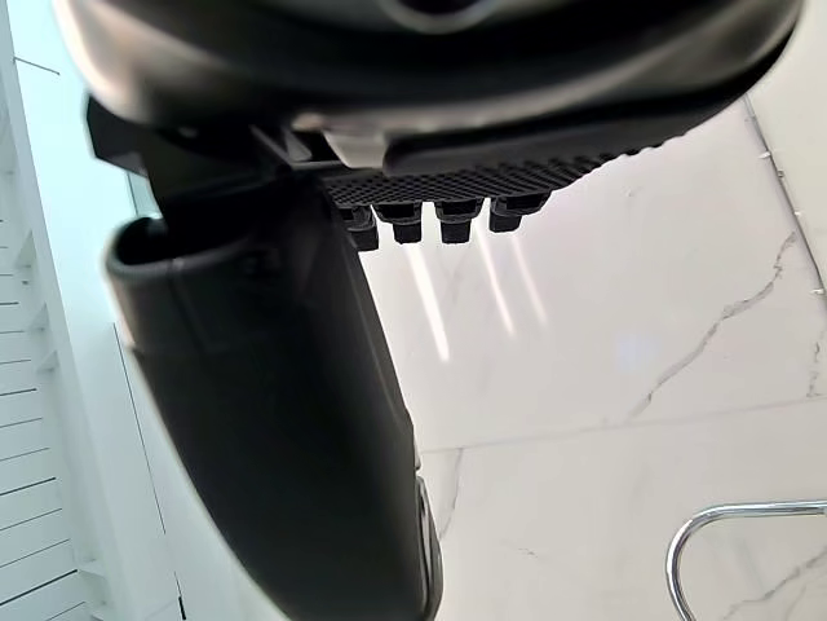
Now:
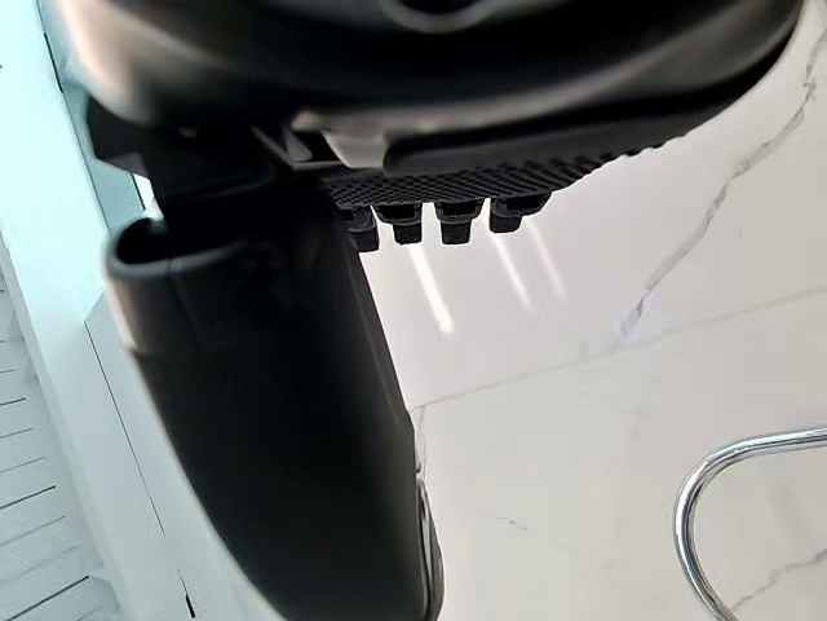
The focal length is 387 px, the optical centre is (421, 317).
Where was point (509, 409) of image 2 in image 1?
[539, 460]
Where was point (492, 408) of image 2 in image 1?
[525, 457]
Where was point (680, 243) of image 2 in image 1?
[686, 357]
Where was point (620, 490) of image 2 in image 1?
[624, 534]
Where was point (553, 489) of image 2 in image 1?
[569, 529]
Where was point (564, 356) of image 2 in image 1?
[589, 425]
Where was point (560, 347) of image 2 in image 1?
[587, 418]
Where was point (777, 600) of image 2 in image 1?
out of view
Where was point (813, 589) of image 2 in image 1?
[762, 620]
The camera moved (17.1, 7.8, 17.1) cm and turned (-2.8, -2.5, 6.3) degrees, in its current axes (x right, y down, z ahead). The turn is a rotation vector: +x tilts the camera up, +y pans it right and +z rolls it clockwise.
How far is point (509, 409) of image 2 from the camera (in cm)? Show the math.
Match in image 1: (539, 460)
Lens distortion: small
Corrected for the turn = (539, 460) rotated by (2.8, 2.5, -6.3) degrees = (570, 426)
Disparity in x = 570 - 509 = 61 px
Pixels from centre = 570 - 421 = 149 px
Depth = (focal length × move right - pixels from centre × move ahead) / disparity = (387 × 17.1 - 149 × 17.1) / 61 = (6617.7 - 2547.9) / 61 = 4069.8 / 61 = 66.7 cm
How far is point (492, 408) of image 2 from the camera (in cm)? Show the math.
Match in image 1: (525, 457)
Lens distortion: small
Corrected for the turn = (525, 457) rotated by (2.8, 2.5, -6.3) degrees = (555, 425)
Disparity in x = 555 - 492 = 63 px
Pixels from centre = 555 - 421 = 134 px
Depth = (focal length × move right - pixels from centre × move ahead) / disparity = (387 × 17.1 - 134 × 17.1) / 63 = (6617.7 - 2291.4) / 63 = 4326.3 / 63 = 68.7 cm
